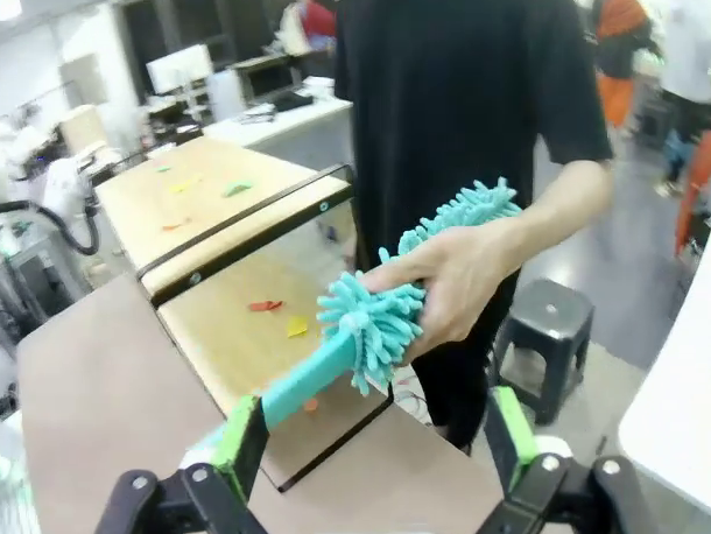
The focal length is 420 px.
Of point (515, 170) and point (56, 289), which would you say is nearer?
point (515, 170)

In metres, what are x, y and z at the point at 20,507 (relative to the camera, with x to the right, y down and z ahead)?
(-0.737, 0.532, 0.608)

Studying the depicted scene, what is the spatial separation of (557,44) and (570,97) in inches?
2.53

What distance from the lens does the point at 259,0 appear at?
4.613 meters

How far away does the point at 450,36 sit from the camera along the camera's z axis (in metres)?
0.455

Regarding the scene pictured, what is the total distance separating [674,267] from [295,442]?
6.574ft

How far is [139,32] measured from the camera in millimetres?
4025

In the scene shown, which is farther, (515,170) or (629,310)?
(629,310)

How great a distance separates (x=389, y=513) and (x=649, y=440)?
353 millimetres

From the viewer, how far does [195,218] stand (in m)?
0.418

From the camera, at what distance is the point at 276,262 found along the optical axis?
652 millimetres

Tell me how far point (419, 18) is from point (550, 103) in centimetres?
19.2

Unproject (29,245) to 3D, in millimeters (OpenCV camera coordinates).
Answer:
(-1624, -117, 1685)

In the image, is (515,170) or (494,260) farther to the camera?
(515,170)

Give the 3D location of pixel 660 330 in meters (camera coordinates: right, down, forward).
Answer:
(1.266, 0.254, 1.430)

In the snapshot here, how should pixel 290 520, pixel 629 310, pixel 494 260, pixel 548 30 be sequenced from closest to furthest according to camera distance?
pixel 494 260, pixel 548 30, pixel 290 520, pixel 629 310

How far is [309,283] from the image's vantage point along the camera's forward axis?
0.589 m

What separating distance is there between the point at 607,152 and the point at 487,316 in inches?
13.49

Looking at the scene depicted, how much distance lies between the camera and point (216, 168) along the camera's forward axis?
1.797 feet

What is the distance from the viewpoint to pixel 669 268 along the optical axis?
1683mm

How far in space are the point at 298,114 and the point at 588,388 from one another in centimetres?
183.5

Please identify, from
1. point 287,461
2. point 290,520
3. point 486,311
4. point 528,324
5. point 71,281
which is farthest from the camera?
point 71,281

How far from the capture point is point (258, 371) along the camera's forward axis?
0.474 metres
